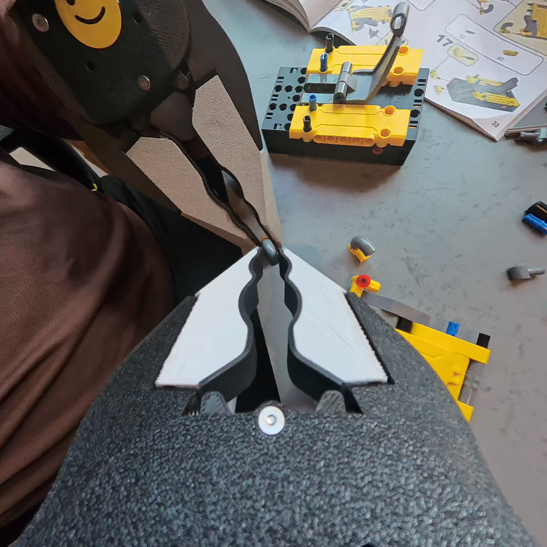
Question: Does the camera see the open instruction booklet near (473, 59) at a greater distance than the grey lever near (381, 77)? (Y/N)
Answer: Y

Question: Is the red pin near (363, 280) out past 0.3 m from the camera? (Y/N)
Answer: N

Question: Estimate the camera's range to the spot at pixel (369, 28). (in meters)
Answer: Roughly 0.186 m.

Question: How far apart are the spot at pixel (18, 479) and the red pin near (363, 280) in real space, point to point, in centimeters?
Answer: Somewhere around 28.7 cm.

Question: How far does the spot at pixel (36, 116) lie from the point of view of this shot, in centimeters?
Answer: I'd say 22.6 cm.

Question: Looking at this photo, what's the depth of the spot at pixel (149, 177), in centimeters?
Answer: Looks like 13.0 cm.

